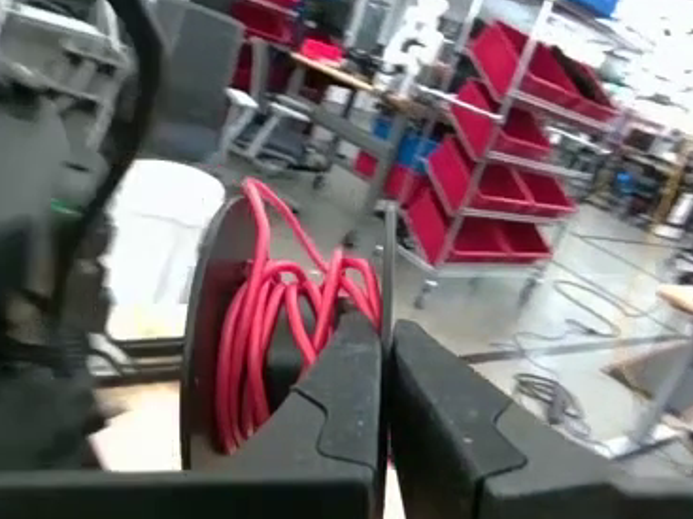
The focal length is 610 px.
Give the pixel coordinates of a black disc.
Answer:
[214,340]

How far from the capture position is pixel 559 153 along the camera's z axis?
12.538ft

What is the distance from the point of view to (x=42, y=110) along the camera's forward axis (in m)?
0.187

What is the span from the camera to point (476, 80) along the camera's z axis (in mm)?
3452

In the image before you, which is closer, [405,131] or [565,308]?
[405,131]

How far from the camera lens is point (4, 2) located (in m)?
4.176

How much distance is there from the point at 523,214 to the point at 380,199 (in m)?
0.889

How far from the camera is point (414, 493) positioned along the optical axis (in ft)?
0.272

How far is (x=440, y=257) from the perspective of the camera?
11.224 ft

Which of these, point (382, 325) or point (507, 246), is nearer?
point (382, 325)

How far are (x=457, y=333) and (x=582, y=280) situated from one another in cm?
205.7

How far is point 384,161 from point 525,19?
3.721 ft

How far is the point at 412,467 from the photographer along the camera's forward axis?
0.083 meters

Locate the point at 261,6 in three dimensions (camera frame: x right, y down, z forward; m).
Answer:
(-0.682, -2.023, 4.782)

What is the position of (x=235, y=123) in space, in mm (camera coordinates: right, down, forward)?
(-625, -761, 3371)

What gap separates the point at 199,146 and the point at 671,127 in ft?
15.196

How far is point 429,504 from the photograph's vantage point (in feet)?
0.249

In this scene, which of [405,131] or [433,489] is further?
[405,131]
